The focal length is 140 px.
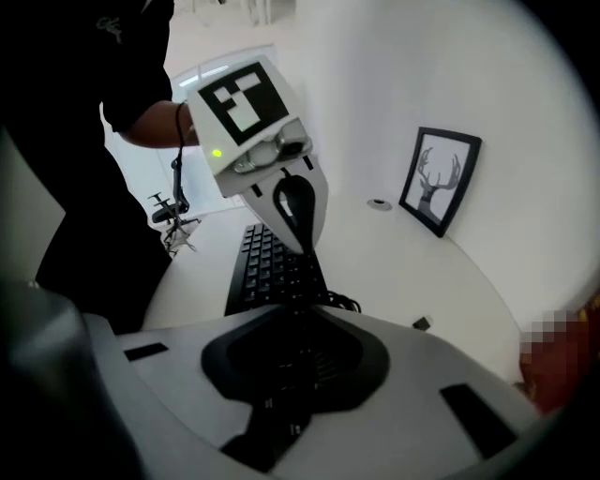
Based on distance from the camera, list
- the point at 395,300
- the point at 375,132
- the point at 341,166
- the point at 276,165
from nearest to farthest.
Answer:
the point at 276,165
the point at 395,300
the point at 375,132
the point at 341,166

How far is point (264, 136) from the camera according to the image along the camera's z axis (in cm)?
9.4

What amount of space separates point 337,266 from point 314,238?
6.9cm

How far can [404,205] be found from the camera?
0.325 meters

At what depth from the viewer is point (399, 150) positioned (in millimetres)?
316

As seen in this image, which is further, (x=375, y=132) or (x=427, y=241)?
(x=375, y=132)

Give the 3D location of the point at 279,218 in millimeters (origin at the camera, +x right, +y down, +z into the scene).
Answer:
(-21, -19, 143)

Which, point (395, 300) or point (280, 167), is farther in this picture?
point (395, 300)

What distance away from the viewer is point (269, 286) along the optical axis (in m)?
0.161

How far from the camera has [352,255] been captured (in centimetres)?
21.9

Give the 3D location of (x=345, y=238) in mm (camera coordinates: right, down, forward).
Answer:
(82, 2, 254)

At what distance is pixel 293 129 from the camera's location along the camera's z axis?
10.0cm

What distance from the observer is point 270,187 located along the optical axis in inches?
5.20

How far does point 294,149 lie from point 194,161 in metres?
2.662

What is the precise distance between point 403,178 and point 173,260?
609 millimetres

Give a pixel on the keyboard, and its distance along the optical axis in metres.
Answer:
(267, 267), 0.178 metres

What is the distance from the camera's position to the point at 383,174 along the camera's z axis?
41.9cm

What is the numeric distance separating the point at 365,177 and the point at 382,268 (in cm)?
49.5
